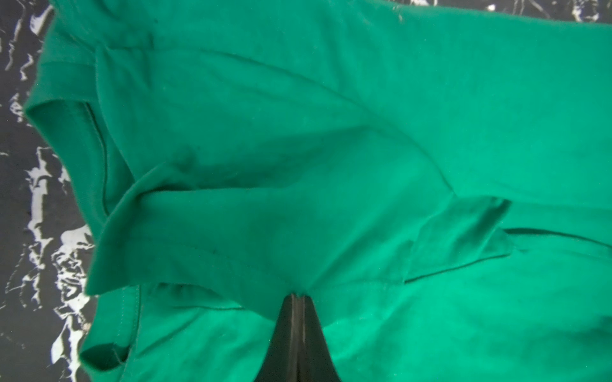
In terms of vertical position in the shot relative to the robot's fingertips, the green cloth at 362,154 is further up.
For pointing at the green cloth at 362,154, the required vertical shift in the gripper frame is up.
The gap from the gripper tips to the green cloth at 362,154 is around 7.7 cm.
